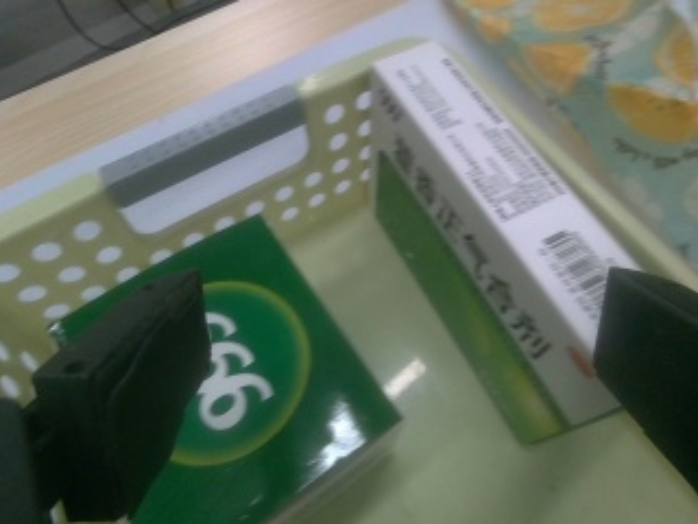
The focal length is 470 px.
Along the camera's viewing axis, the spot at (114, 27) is 133.8 cm out.
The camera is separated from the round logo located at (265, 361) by 13.9 cm.
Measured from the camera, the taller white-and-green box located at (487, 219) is 14.5 cm away.
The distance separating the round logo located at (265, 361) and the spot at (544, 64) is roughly 21.1 cm.
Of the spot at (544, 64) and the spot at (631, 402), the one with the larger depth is the spot at (544, 64).
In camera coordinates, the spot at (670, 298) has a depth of 7.8 cm.
